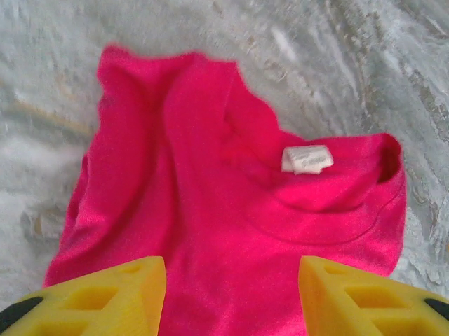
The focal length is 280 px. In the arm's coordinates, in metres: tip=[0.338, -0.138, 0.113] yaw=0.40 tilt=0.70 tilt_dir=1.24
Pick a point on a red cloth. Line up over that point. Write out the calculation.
Red cloth: at (183, 183)
Where the gripper would land: (178, 241)
Gap right in the image ≈ 0.003 m
Gap up in the image ≈ 0.029 m
Image right, in the arm's axes = (cos(yaw), sin(yaw)) = (cos(0.40), sin(0.40)) = (0.921, 0.389)
Image up, in the arm's axes = (-sin(yaw), cos(yaw)) = (-0.389, 0.921)
Move = gap right × image right + gap up × image up = 0.003 × (0.921, 0.389) + 0.029 × (-0.389, 0.921) = (-0.009, 0.028) m
Target = tip + move = (0.338, -0.138) + (-0.009, 0.028) = (0.329, -0.110) m
Distance to move = √((-0.009)² + 0.028²) = 0.029 m
Lined up to begin with (within 0.02 m)? 0.029 ≥ 0.02, so no
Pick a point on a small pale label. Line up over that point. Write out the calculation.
Small pale label: at (302, 159)
Where the gripper would land: (178, 241)
Gap right in the image ≈ 0.079 m
Gap up in the image ≈ 0.045 m
Image right, in the arm's axes = (cos(yaw), sin(yaw)) = (cos(0.40), sin(0.40)) = (0.921, 0.389)
Image up, in the arm's axes = (-sin(yaw), cos(yaw)) = (-0.389, 0.921)
Move = gap right × image right + gap up × image up = 0.079 × (0.921, 0.389) + 0.045 × (-0.389, 0.921) = (0.055, 0.072) m
Target = tip + move = (0.338, -0.138) + (0.055, 0.072) = (0.393, -0.066) m
Distance to move = √(0.055² + 0.072²) = 0.091 m
Lined up to begin with (within 0.02 m)? 0.091 ≥ 0.02, so no
